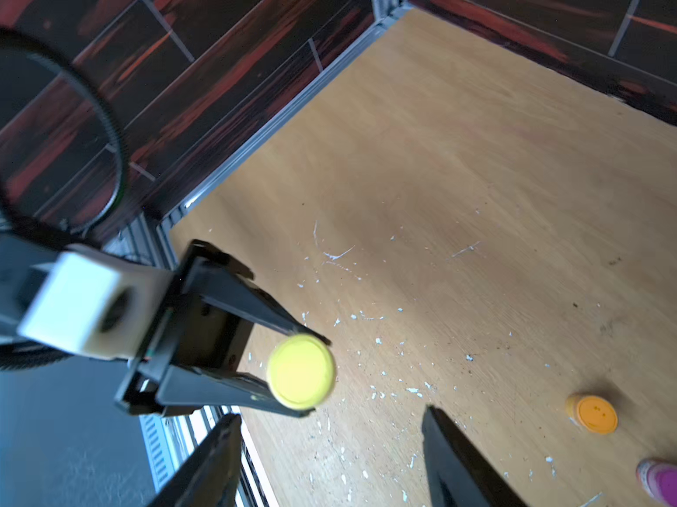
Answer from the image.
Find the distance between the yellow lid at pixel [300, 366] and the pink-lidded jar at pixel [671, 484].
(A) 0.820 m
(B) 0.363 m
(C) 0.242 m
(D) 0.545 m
B

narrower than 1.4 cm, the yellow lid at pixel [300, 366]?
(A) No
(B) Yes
A

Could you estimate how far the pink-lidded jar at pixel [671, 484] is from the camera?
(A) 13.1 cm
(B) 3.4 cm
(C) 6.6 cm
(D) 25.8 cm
D

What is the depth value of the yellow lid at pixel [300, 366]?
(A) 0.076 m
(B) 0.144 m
B

